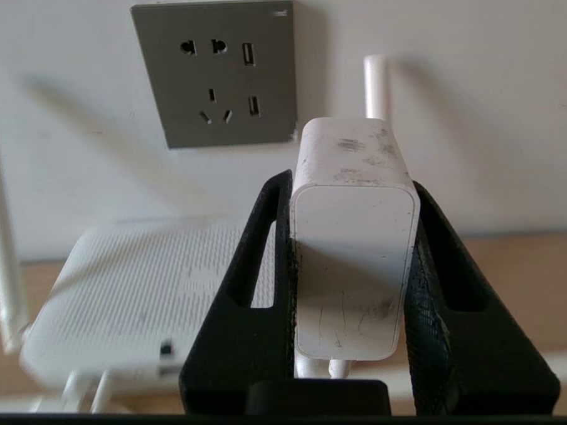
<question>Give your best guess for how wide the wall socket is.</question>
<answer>approximately 8.3 cm</answer>
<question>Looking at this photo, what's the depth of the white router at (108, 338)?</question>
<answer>approximately 23.3 cm</answer>
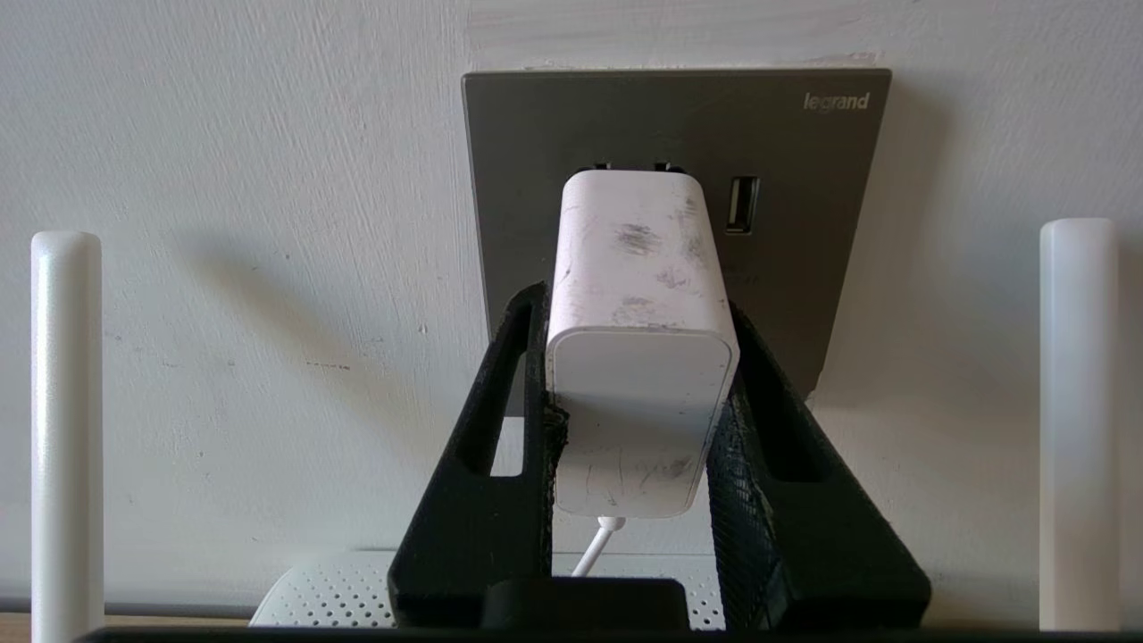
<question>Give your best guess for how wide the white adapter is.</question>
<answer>approximately 2.9 cm</answer>
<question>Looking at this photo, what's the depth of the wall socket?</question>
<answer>approximately 11.7 cm</answer>
